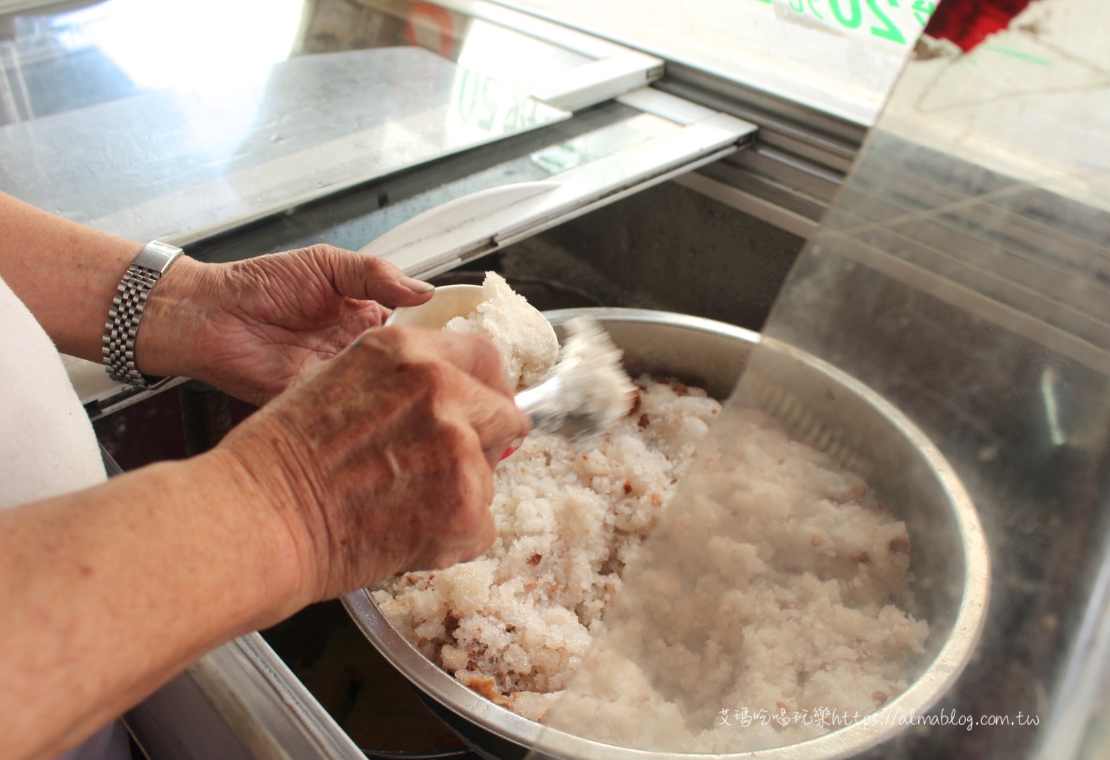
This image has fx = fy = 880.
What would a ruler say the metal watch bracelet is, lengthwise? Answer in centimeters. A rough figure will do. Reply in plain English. I'd put the metal watch bracelet at 6 cm.
